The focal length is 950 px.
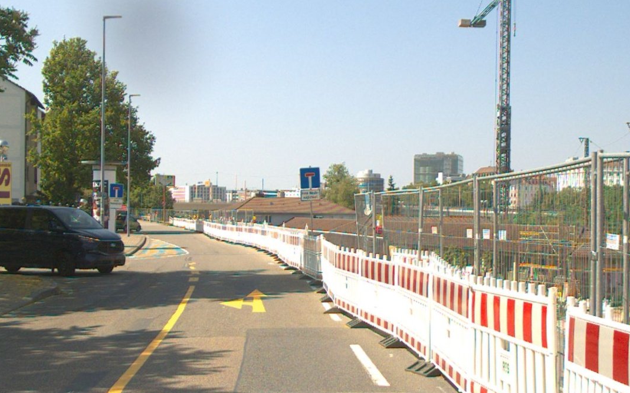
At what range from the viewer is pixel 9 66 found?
25900mm

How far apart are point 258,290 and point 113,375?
37.7 ft

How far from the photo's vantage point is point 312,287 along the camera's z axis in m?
22.0

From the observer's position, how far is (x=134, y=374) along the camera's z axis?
32.4ft

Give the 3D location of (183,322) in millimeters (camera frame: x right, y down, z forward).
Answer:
(-2118, 1929, 15254)

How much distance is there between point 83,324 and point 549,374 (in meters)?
10.8

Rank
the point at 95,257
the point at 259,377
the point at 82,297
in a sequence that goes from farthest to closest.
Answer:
1. the point at 95,257
2. the point at 82,297
3. the point at 259,377

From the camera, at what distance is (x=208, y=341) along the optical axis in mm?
12685

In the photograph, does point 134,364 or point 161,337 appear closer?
point 134,364

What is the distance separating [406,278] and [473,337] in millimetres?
3802

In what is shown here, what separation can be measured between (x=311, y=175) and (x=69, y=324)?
13875mm

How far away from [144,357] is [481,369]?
15.9 feet

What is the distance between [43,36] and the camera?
2508 centimetres

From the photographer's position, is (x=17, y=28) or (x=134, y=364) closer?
(x=134, y=364)

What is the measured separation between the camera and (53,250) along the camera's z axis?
27.0 metres

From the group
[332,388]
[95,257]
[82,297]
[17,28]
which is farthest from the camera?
[95,257]

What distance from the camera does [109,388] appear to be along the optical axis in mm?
8884

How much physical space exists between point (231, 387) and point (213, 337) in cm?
426

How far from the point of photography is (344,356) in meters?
11.1

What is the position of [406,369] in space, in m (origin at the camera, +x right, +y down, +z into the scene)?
(0.99, 1.79, 10.29)

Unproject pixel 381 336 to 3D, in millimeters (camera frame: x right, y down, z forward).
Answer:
(935, 1856, 13213)

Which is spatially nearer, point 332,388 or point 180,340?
point 332,388

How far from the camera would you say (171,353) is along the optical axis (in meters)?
11.4
